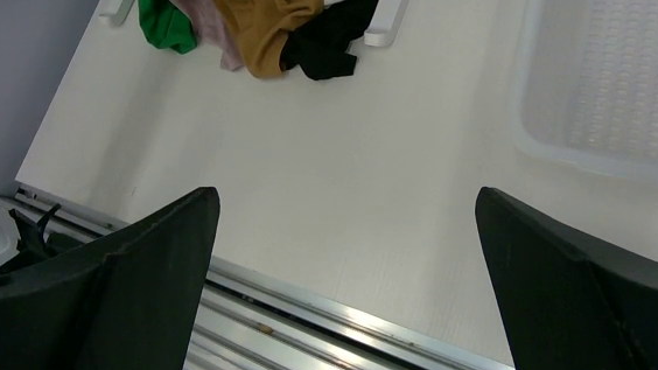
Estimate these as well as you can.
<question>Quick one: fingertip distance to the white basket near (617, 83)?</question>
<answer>It's 39.4 cm.</answer>
